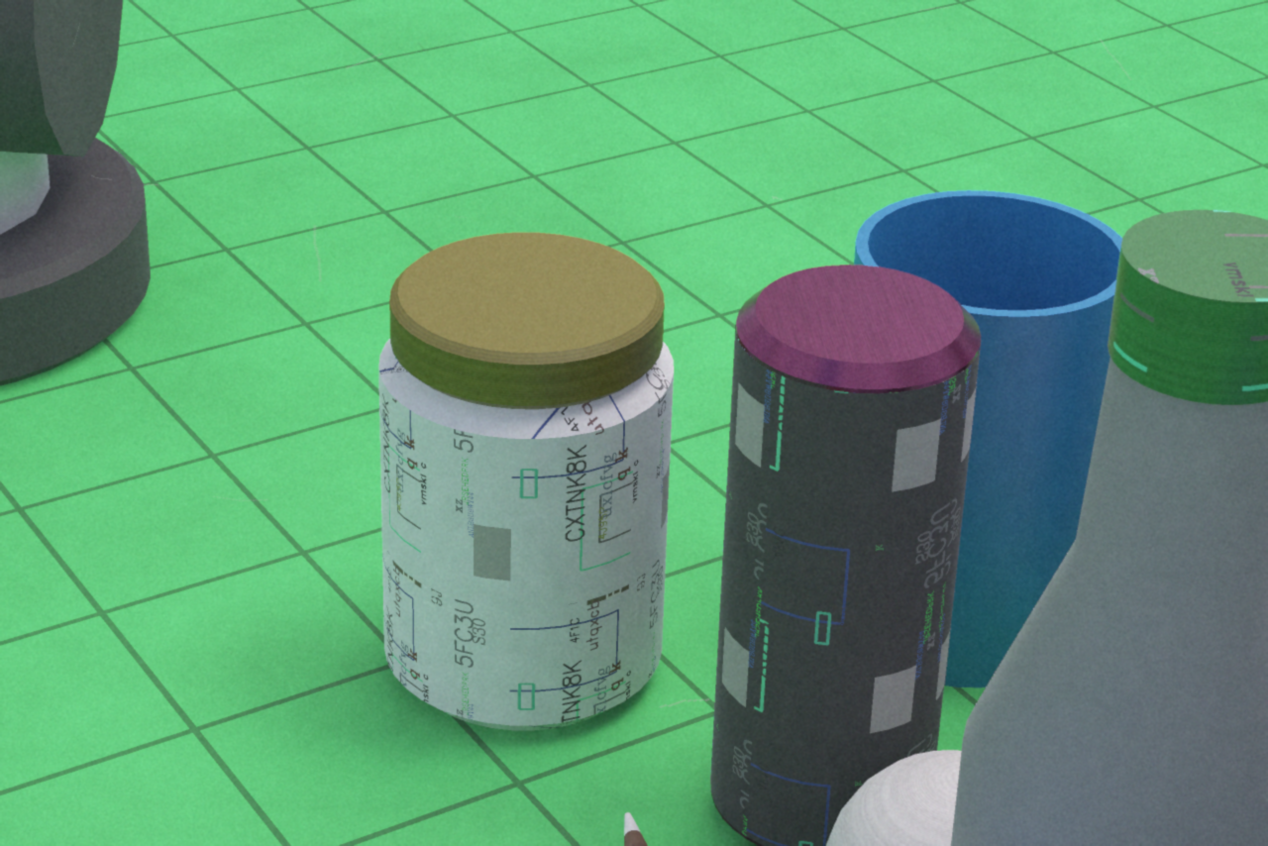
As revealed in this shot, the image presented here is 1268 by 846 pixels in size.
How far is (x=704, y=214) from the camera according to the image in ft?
3.07

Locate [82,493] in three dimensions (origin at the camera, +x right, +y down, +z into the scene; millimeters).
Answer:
(-155, 20, 770)

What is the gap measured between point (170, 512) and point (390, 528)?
0.12 meters

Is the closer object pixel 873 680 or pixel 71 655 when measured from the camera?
pixel 873 680

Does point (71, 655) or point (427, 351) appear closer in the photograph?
point (427, 351)

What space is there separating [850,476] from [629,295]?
9.4cm

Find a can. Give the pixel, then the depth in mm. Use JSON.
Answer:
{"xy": [837, 541], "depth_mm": 590}

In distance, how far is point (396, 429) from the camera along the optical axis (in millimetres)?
650

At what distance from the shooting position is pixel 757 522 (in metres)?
0.60

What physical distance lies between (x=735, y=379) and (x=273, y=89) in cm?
46.1

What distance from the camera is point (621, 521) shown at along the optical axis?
65.4cm

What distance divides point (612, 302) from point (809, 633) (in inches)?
3.82

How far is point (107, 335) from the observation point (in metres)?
0.84

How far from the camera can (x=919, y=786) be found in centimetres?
57.8

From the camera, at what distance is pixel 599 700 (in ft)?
2.22

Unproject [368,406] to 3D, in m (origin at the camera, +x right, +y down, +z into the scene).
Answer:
(-0.079, -0.005, 0.816)

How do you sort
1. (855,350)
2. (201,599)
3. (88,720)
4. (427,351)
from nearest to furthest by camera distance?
(855,350) → (427,351) → (88,720) → (201,599)

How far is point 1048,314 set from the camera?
0.65 meters
